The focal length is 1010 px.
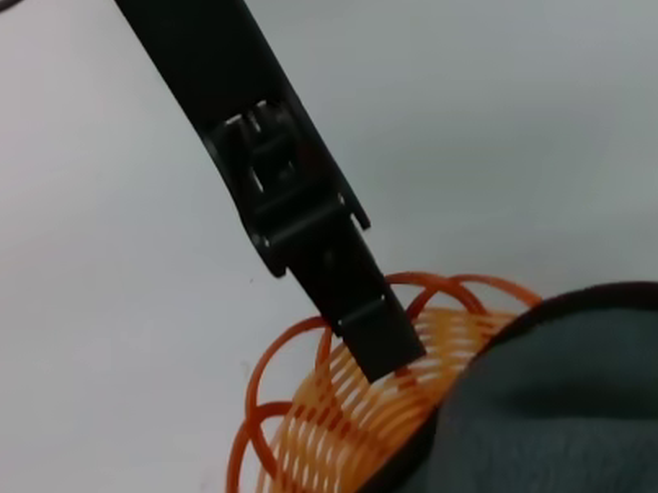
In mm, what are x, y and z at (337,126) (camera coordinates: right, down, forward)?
(3, -48, 402)

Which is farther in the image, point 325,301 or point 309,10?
point 309,10

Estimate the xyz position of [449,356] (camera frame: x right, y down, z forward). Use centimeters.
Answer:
(3.0, 2.7, 25.5)

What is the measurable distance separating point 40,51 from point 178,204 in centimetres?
8.9

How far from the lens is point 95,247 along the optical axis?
1.279 feet

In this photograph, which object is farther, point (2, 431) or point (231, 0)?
point (2, 431)

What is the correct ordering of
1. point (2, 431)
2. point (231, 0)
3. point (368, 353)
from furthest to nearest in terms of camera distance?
point (2, 431)
point (368, 353)
point (231, 0)

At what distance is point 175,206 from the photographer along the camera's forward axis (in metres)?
0.392

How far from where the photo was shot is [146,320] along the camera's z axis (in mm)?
383

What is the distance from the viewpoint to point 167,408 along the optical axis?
375 mm

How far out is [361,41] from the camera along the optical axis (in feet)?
1.339

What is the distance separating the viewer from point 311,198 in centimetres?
20.6

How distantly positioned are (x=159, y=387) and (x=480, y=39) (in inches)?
7.32

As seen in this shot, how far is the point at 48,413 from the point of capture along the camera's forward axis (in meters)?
0.376

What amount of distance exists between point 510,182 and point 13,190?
7.64 inches

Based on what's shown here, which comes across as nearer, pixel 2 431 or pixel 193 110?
pixel 193 110

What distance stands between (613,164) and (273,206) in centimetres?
22.4

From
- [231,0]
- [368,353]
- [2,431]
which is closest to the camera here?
[231,0]

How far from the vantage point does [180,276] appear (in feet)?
1.267

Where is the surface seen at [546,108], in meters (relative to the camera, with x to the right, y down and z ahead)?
(0.085, -0.054, 0.400)

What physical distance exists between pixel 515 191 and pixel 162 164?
0.137 m

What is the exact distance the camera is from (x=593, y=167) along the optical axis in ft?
1.293

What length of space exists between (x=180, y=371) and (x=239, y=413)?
0.089ft
